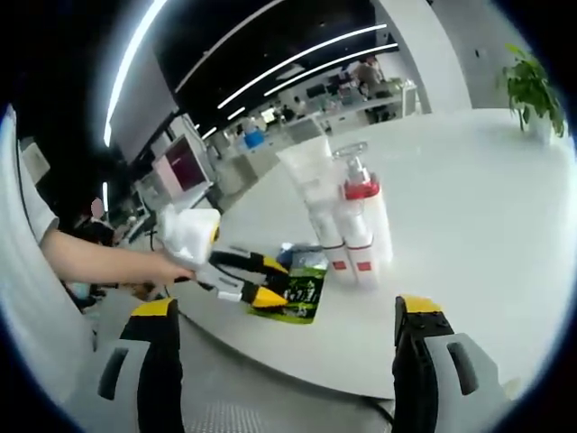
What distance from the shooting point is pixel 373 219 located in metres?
0.188

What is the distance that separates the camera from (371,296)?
0.688ft

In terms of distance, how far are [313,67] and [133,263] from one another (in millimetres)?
4678

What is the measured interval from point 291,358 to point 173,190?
91.2 cm

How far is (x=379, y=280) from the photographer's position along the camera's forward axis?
0.210m

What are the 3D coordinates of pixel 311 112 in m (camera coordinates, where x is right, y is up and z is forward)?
(0.583, 2.374, 3.835)

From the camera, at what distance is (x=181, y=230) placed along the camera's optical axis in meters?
0.198

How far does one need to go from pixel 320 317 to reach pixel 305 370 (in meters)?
0.075

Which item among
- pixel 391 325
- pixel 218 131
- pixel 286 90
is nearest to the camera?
pixel 391 325

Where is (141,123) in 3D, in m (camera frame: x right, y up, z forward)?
(-0.592, 0.390, 0.552)

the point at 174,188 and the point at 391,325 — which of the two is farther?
the point at 174,188

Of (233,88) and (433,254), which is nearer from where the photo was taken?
(433,254)

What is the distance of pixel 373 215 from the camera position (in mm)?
186

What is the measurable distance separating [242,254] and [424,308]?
26.1 cm

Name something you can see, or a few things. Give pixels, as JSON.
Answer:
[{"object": "leafy potted plant", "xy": [532, 90]}]

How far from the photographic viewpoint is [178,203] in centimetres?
72.9

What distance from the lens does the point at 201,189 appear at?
2.293 ft

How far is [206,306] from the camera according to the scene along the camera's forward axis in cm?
33.7
